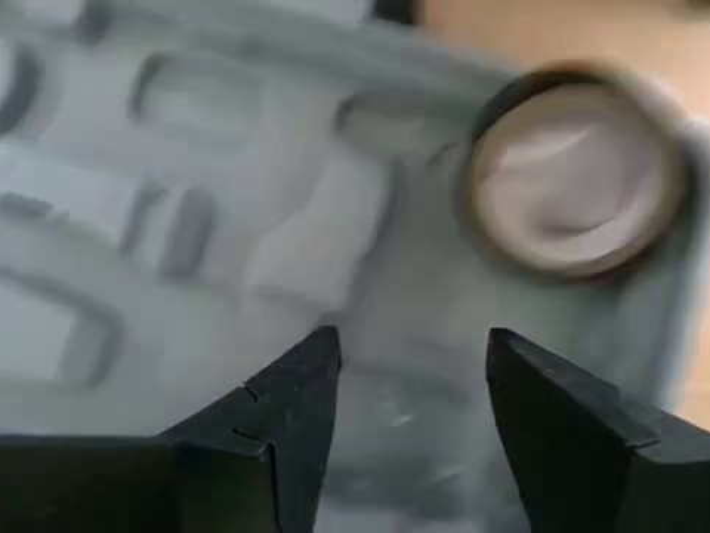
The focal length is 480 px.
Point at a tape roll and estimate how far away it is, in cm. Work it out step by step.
Position in the image: (576, 171)
Endpoints: (503, 251), (644, 110)
Apparent size = sqrt((644 - 503)^2 + (251 - 110)^2) = 199 px
Real size: about 4.2 cm
Depth = focal length * real size / apparent size = 480 * 4.2 / 199 = 10.1 cm
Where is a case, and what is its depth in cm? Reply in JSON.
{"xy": [104, 222], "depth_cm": 12.3}
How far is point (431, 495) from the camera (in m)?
0.118
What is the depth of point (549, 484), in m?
0.077
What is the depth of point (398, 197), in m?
0.123
